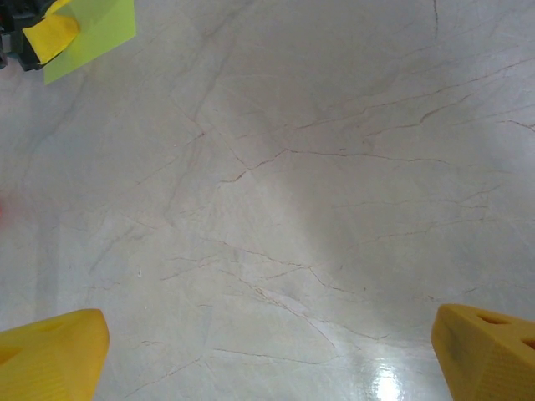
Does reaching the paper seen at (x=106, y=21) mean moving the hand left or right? Left, judging by the image.
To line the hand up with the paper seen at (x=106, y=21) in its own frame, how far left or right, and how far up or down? Move the gripper 0.173 m to the left and 0.092 m up.
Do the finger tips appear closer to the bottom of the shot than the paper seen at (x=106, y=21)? Yes.
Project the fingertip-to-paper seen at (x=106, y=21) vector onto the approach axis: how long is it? About 0.334 m, forward only.
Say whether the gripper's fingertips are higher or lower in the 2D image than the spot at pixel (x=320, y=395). In the 2D image, the gripper's fingertips appear higher than the spot at pixel (x=320, y=395).
